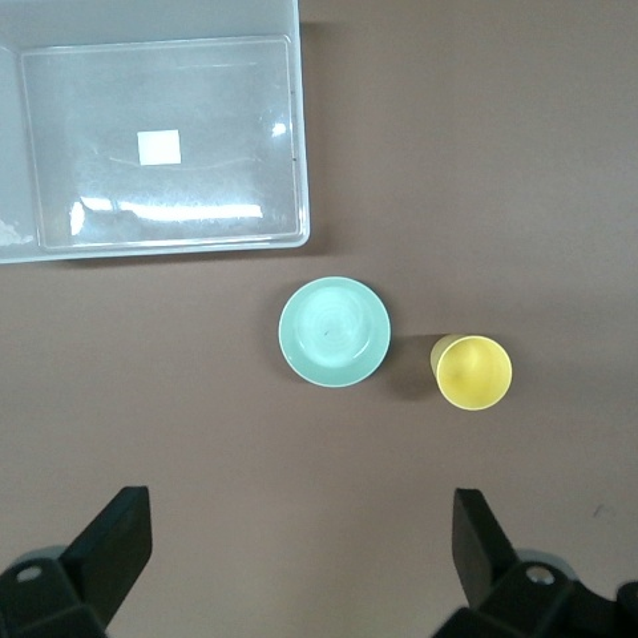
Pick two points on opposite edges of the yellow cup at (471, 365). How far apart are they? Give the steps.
True size ≈ 8.2 cm
Opposite edges: (471, 335), (471, 410)
Size in pixels = 410 - 335 = 75 px
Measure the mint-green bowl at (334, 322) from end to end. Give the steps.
True size ≈ 12.3 cm
Opposite edges: (279, 332), (390, 332)
Size in pixels = 390 - 279 = 111 px
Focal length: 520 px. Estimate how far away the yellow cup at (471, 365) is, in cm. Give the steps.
Distance = focal length · true size / size in pixels = 520 · 8.2 / 75 = 56.9 cm
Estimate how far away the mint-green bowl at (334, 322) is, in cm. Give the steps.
Distance = focal length · true size / size in pixels = 520 · 12.3 / 111 = 57.6 cm
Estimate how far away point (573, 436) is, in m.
0.616
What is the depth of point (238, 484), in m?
0.617
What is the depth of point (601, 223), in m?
0.583
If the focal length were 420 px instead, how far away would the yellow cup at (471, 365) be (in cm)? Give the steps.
Distance = focal length · true size / size in pixels = 420 · 8.2 / 75 = 45.9 cm
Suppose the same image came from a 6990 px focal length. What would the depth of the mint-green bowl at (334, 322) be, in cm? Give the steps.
Distance = focal length · true size / size in pixels = 6990 · 12.3 / 111 = 774.6 cm
